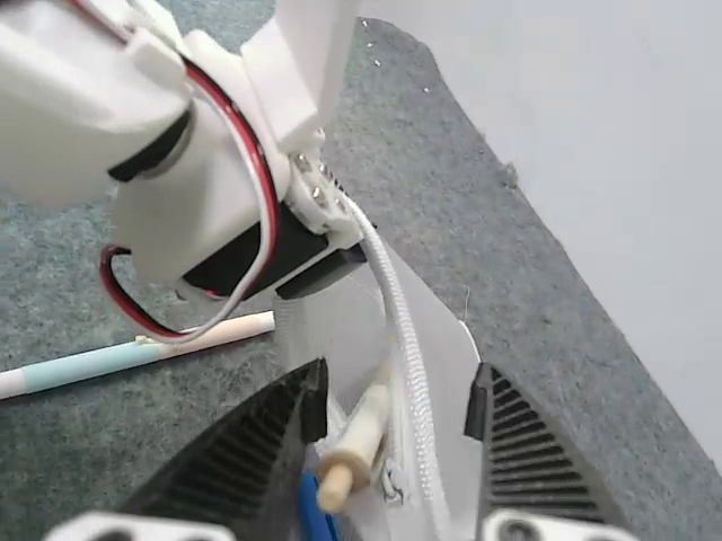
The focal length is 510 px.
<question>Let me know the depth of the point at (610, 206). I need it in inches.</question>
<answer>Roughly 18.3 inches.</answer>
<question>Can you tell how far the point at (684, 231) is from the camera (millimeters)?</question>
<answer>Approximately 419 millimeters.</answer>
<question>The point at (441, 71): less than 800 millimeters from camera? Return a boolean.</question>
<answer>True</answer>
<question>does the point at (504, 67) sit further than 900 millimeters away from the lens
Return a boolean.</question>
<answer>False</answer>
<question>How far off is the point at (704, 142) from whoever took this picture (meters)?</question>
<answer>Close to 0.404 meters.</answer>
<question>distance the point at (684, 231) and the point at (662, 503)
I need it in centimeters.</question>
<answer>Looks like 21.3 centimeters.</answer>
